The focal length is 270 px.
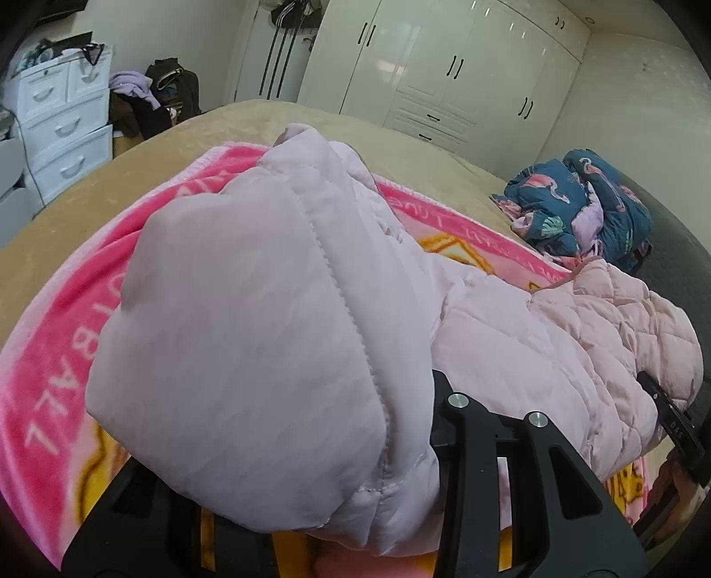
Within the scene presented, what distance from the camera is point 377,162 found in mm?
789

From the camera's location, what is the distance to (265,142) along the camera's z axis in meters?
0.638

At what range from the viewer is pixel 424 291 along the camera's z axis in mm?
140

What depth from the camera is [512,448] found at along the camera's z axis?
0.062 m

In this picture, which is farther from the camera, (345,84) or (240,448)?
(345,84)

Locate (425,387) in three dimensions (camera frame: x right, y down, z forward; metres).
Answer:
(0.017, 0.026, 0.063)

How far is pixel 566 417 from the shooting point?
9.2cm

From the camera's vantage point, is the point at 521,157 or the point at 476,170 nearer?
the point at 476,170

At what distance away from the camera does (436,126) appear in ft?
6.883

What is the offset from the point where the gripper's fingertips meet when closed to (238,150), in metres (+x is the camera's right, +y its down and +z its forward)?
(-0.251, -0.322, 0.373)

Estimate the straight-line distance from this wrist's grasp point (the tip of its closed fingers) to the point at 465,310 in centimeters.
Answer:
6.2

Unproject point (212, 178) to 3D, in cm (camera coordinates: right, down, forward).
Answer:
(-21.4, -15.7, 34.8)

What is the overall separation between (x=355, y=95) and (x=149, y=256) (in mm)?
2476

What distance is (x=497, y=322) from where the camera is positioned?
13.2cm

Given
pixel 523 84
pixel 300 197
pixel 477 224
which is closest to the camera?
pixel 300 197

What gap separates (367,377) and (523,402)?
0.088m

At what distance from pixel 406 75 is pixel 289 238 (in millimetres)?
2495

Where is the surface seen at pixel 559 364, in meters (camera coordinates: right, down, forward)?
(0.111, 0.044, 0.113)

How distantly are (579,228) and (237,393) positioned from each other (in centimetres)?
106.0

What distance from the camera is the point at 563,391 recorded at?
101mm

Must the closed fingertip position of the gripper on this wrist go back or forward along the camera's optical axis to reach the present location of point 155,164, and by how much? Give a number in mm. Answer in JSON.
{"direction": "forward", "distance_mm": 286}

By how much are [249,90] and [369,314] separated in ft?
10.952

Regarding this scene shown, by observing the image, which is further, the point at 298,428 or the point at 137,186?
the point at 137,186

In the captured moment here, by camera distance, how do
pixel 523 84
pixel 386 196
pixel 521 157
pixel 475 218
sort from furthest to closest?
pixel 521 157 → pixel 523 84 → pixel 475 218 → pixel 386 196

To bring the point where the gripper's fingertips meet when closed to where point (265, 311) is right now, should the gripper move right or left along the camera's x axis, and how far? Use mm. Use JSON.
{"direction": "left", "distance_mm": 18}

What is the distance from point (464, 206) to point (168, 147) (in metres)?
0.840

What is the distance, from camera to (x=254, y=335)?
0.050 metres
